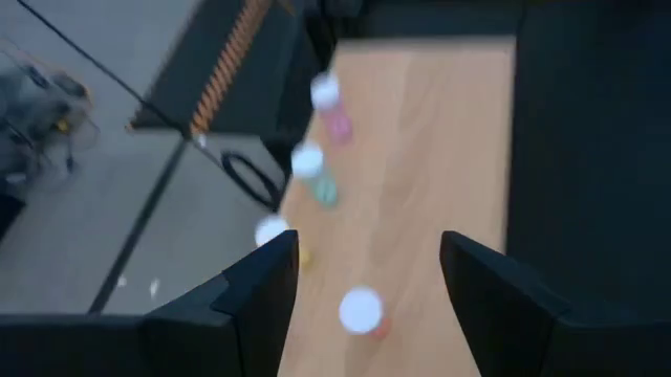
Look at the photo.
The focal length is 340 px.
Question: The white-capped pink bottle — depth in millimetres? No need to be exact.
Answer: 208 mm.

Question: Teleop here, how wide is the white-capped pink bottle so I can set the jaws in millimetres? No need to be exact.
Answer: 26 mm.

